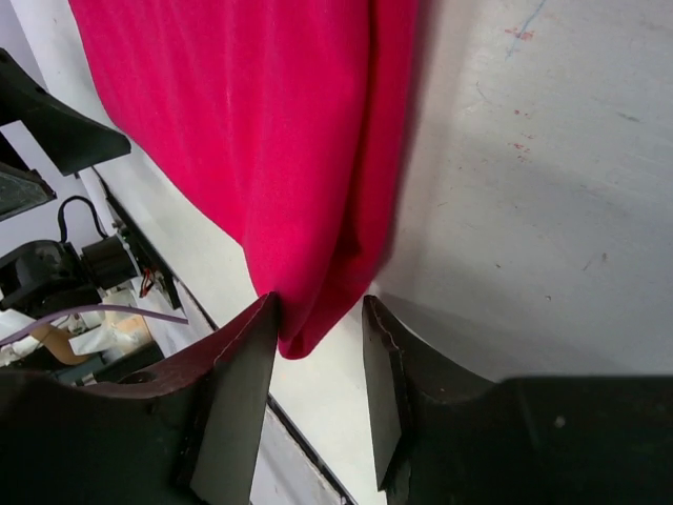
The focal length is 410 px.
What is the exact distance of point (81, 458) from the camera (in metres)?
0.040

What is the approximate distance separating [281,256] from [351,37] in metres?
0.069

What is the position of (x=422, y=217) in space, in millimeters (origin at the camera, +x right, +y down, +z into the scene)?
(24, -12, 117)

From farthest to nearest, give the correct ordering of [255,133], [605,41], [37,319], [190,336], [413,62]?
[190,336] > [37,319] > [255,133] > [413,62] > [605,41]

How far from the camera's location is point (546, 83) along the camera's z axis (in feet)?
0.251

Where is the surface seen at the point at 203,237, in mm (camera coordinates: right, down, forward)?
(-97, -16, 299)

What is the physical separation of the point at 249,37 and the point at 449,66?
2.76 inches

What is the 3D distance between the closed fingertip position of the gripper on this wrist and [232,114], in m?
0.078

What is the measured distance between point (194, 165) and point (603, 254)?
0.570 feet

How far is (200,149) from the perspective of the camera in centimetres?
19.0

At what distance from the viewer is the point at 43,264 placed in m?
0.465

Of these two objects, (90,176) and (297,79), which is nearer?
(297,79)

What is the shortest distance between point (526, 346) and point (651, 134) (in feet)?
0.195

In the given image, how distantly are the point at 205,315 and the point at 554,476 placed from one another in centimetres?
41.7

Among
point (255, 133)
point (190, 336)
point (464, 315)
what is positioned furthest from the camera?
point (190, 336)

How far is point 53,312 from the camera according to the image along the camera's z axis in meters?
0.475

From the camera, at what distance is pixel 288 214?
4.91 inches

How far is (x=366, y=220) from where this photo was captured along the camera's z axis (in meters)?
0.121

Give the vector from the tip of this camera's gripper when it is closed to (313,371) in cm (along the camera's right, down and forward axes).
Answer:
(-0.7, 4.9, 9.0)

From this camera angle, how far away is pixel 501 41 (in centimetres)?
8.0

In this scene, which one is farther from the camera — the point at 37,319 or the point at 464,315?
the point at 37,319

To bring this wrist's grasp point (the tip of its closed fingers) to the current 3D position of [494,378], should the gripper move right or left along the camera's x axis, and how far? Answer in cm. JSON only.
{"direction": "right", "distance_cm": 5.4}

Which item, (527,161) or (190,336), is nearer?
(527,161)

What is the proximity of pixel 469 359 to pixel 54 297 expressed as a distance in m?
0.494

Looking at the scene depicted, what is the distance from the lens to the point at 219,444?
0.076 meters

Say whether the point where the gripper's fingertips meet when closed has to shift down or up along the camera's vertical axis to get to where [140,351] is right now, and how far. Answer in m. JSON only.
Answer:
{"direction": "down", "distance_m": 0.211}

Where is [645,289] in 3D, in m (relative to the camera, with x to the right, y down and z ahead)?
(0.060, 0.006, 0.079)
